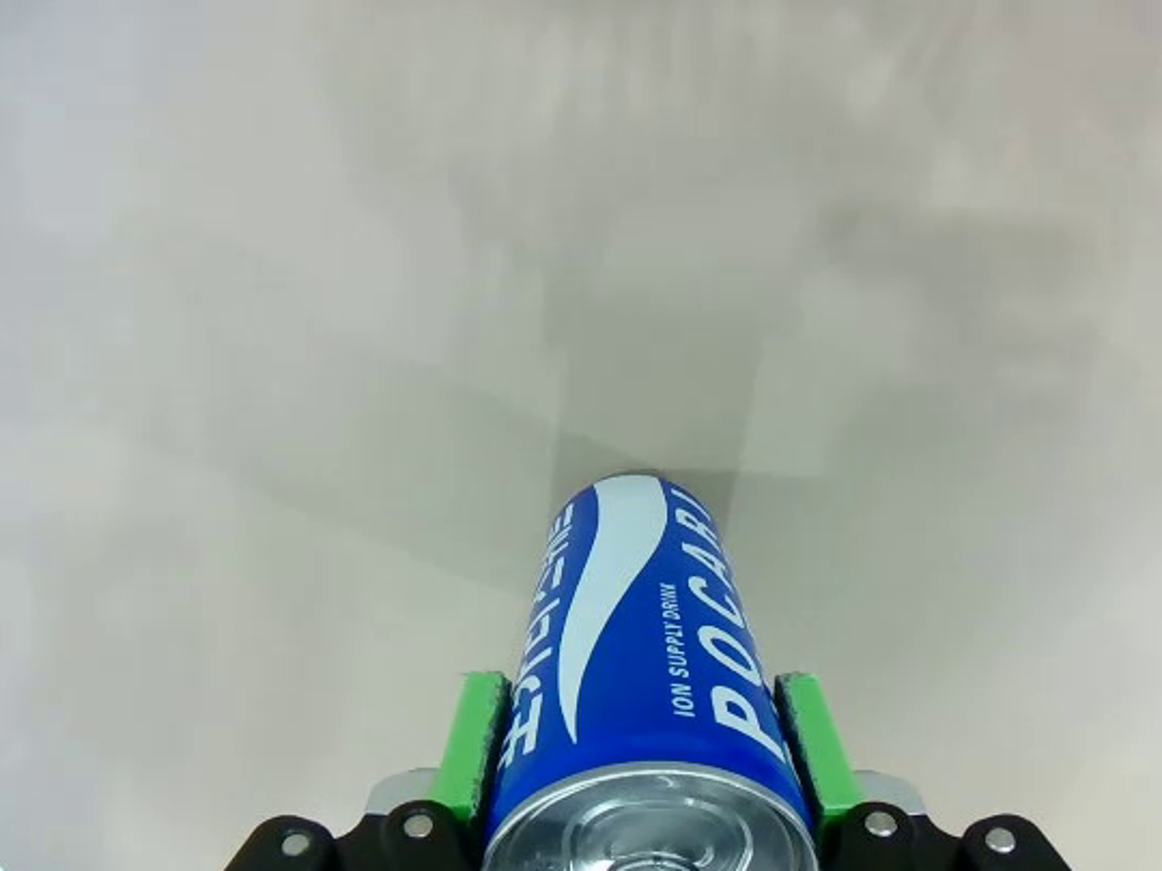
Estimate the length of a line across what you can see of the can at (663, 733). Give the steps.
Real span ≈ 4.2 cm
Opposite edges: (508, 733), (780, 733)
Span in pixels = 780 - 508 = 272 px
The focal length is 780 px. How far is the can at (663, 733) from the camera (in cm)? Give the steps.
Depth = focal length * real span / span in pixels = 780 * 4.2 / 272 = 12.0 cm
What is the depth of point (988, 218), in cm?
20.6
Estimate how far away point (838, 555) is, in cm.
23.8
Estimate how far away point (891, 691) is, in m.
0.26
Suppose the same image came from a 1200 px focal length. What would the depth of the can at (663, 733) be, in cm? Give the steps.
Depth = focal length * real span / span in pixels = 1200 * 4.2 / 272 = 18.5 cm
